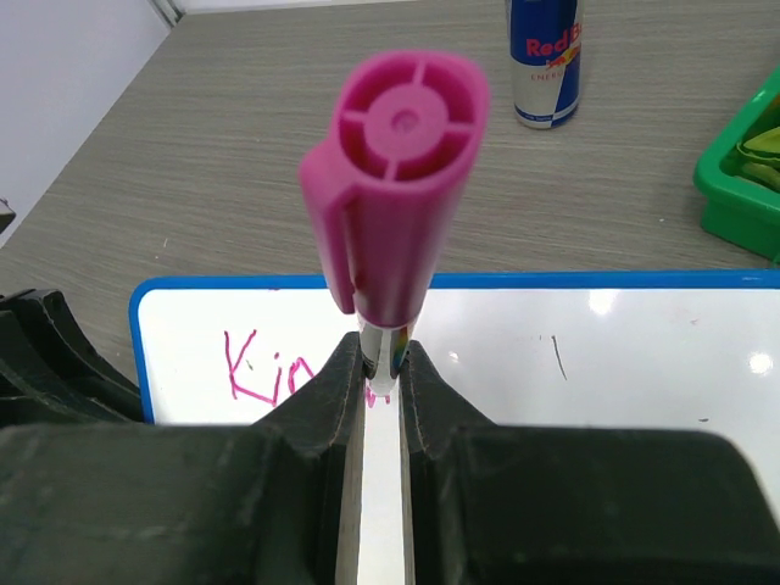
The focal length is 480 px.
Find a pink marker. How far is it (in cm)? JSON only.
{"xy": [383, 182], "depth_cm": 4.6}
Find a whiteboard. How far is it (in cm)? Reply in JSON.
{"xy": [638, 350], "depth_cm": 17.9}
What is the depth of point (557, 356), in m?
0.189
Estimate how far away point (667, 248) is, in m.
0.326
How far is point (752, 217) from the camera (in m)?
0.279
